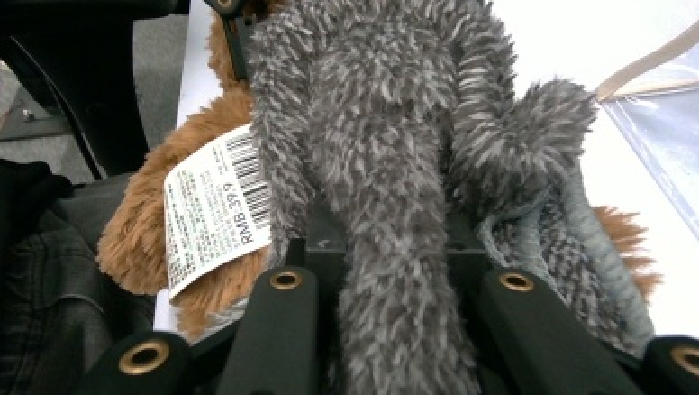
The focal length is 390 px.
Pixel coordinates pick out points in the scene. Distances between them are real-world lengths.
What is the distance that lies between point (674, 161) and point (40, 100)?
1.569 meters

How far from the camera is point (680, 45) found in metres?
0.225

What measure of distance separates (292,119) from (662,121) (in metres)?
0.295

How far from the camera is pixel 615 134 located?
10.68 inches

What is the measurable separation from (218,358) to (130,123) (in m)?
0.469

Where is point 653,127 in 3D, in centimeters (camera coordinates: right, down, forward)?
(21.0, -4.9, 27.4)

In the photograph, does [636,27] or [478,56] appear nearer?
[478,56]

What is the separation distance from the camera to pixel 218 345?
0.221 ft

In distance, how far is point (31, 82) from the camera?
1156 millimetres

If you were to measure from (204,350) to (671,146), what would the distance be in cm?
31.7

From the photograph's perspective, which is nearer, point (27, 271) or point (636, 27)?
point (27, 271)

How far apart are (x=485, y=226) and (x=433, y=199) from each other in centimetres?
2.7

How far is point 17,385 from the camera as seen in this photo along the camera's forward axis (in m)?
0.225

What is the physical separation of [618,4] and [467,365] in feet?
1.380

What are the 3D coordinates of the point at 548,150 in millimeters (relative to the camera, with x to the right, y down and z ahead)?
(45, -11, 89)

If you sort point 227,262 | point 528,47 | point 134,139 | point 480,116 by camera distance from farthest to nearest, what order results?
point 134,139, point 528,47, point 227,262, point 480,116

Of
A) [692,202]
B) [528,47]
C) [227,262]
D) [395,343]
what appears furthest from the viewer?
[528,47]

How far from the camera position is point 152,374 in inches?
2.15

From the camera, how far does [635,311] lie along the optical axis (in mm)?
97

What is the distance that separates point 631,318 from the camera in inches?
3.77

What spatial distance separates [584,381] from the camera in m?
0.051

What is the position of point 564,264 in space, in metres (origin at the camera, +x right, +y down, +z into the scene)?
(0.054, 0.017, 0.101)

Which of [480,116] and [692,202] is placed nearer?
[480,116]
